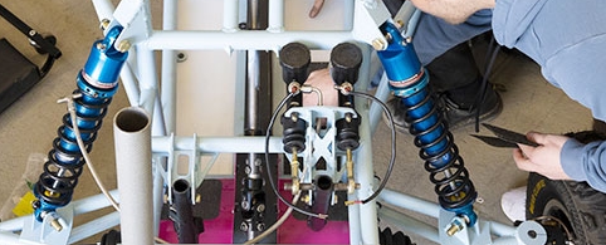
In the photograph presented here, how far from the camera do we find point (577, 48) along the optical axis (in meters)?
1.43

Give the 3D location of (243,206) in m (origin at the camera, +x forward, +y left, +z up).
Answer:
(1.87, 0.14, -0.19)

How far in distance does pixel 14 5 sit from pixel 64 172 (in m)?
1.45

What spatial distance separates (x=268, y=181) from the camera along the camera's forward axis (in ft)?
6.32

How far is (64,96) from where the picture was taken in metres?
2.84

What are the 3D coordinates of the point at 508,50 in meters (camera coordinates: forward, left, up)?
(2.99, -0.72, 0.25)

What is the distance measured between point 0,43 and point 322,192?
1584 millimetres

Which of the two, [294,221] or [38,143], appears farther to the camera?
[38,143]

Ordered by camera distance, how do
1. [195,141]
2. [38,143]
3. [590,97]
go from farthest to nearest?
[38,143]
[195,141]
[590,97]

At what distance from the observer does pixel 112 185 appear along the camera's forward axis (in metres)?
2.64

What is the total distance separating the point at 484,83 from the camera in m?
2.40

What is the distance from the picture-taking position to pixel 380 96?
6.89 ft

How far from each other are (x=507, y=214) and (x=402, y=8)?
890mm

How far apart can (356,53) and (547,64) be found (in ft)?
1.11

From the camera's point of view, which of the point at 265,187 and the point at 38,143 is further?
the point at 38,143

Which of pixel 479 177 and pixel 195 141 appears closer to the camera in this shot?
pixel 195 141

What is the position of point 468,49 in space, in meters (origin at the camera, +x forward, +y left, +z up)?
(2.68, -0.52, 0.23)

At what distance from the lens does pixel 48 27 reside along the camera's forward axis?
2.99 metres

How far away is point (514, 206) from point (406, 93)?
3.38 ft

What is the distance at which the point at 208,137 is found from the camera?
1.84 meters

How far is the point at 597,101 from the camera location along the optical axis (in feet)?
4.84

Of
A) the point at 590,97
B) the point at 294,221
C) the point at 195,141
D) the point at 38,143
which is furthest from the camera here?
the point at 38,143

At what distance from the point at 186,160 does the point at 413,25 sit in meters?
0.67
